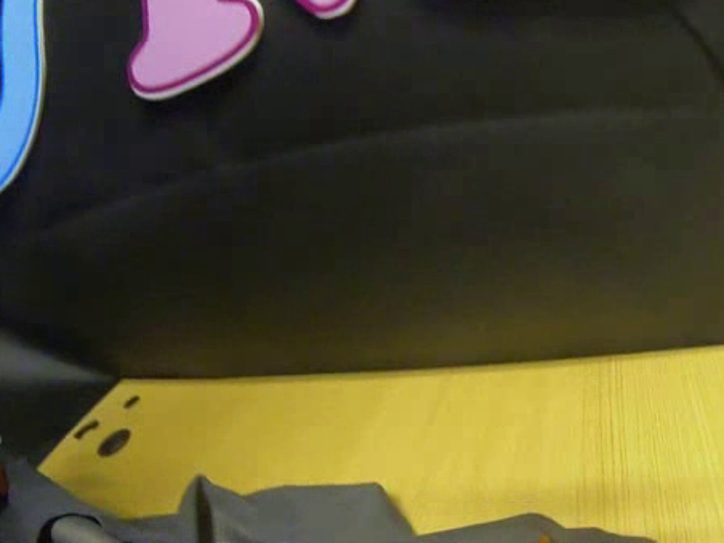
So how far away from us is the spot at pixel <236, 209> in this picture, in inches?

The depth is 15.1 inches.

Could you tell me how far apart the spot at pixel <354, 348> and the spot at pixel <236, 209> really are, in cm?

The distance is about 17.4 centimeters.

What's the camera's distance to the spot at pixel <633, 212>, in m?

That's 0.285 meters.

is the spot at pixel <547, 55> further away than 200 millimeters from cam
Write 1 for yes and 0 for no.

1

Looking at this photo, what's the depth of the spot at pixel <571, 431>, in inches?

12.7 inches, roughly.

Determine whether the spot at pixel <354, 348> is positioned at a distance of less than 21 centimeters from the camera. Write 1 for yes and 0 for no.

0

